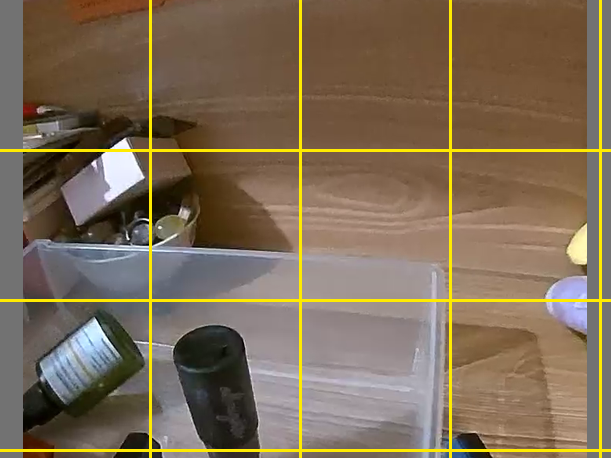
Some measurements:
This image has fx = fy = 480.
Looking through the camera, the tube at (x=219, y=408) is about 16.1 centimeters away.
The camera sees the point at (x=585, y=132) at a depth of 29.0 centimeters.
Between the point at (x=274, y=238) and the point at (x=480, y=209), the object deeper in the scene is the point at (x=274, y=238).
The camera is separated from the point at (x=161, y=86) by 36.1 centimeters.
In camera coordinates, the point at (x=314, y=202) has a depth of 37.3 centimeters.
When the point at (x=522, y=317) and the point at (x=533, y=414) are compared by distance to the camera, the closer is the point at (x=533, y=414).
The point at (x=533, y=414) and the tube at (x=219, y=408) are 17.8 centimeters apart.
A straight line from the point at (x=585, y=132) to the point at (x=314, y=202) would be 20.8 centimeters long.
